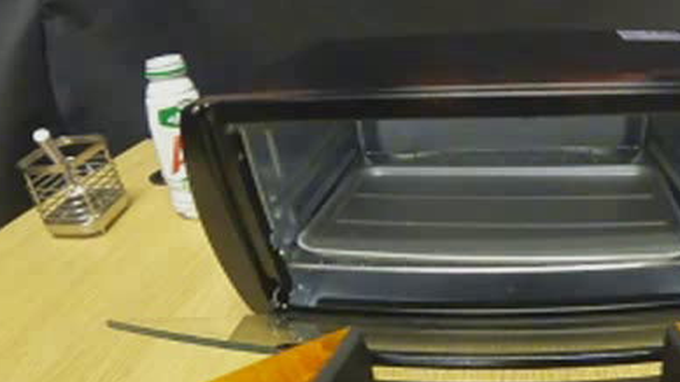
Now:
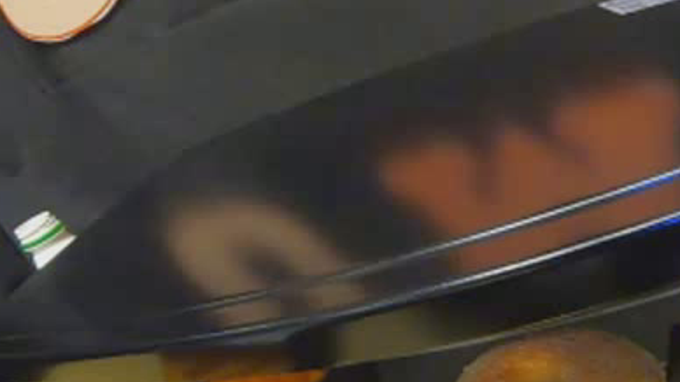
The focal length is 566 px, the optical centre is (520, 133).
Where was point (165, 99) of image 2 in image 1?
[269, 3]
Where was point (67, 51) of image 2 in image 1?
out of view
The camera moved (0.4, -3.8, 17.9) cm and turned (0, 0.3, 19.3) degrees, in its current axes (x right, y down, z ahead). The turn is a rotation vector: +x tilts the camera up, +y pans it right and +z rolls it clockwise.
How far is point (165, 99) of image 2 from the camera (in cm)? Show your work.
In image 1: (269, 3)
Lens distortion: too large to triangulate
Depth ≈ 62.0 cm
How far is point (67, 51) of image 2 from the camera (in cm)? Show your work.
In image 1: out of view, so can't triangulate
Depth ≈ 58.0 cm
